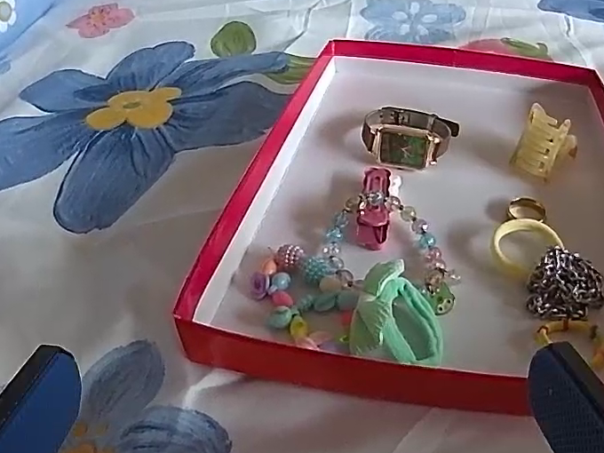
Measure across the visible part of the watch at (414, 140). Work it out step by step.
Actual span ≈ 5.2 cm
Opposite edges: (361, 132), (447, 146)
Apparent span = √((447 - 361)² + (146 - 132)²) = 87 px
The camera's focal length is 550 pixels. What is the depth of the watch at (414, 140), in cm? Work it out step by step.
Distance from the camera = focal length · actual span / apparent span = 550 · 5.2 / 87 = 32.9 cm
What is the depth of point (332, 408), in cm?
19.9
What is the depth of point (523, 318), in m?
0.229
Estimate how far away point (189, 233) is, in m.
0.293
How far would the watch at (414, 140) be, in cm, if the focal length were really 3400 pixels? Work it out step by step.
Distance from the camera = focal length · actual span / apparent span = 3400 · 5.2 / 87 = 203.2 cm
